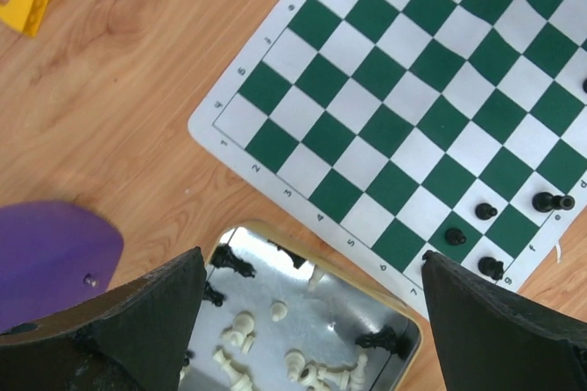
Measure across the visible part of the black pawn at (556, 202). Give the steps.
Actual size ≈ 3.4 cm
Edges: (533, 202), (574, 202)
Apparent size = 574 − 533 = 41 px
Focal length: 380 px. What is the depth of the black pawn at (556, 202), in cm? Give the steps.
Depth = focal length × actual size / apparent size = 380 × 3.4 / 41 = 31.5 cm
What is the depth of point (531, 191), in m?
0.34
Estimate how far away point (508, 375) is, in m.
0.08
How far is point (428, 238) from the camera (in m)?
0.35
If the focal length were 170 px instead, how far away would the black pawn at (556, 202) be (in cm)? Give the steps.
Depth = focal length × actual size / apparent size = 170 × 3.4 / 41 = 14.1 cm
